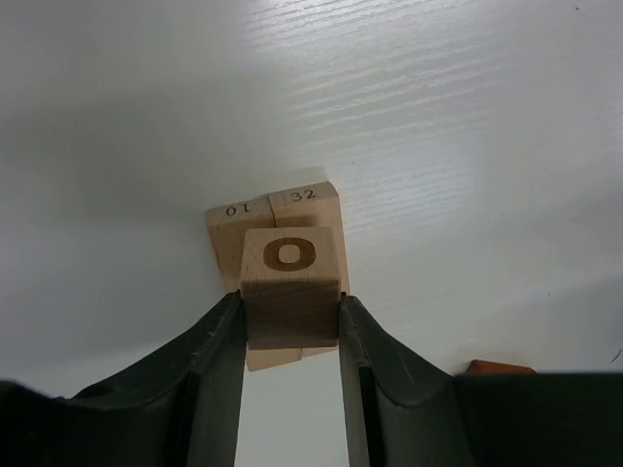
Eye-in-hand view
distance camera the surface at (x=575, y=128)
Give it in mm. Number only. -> 183
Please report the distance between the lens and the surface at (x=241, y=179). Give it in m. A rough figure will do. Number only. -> 0.17
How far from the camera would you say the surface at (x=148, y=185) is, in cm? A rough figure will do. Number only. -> 16
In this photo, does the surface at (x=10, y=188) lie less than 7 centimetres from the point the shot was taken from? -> No.
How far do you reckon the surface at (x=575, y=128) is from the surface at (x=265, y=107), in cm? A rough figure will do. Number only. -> 13
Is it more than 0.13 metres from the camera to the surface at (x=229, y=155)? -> Yes.
